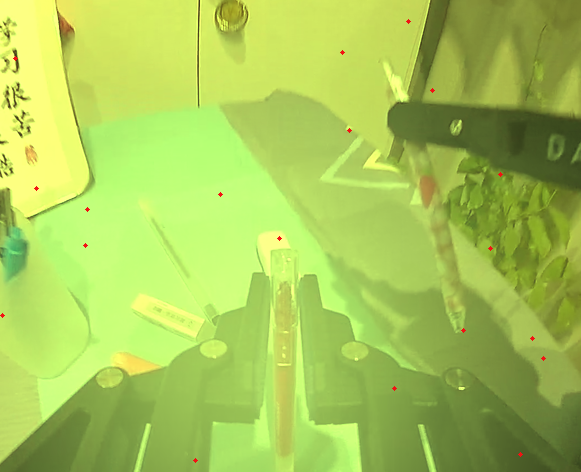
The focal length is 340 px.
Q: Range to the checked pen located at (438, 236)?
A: 14.8 cm
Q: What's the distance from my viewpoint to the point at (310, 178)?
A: 36.3 cm
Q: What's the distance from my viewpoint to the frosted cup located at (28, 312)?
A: 14.1 cm
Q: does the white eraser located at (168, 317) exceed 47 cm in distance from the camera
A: no
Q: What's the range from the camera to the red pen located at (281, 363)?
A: 11.4 cm
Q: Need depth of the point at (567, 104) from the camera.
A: 46.5 cm
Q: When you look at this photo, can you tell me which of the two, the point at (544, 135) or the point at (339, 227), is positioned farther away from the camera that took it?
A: the point at (339, 227)
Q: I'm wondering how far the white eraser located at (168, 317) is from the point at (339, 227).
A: 17.4 cm
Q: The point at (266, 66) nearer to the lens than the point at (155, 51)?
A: no
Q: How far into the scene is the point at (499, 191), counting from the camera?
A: 45.1 cm
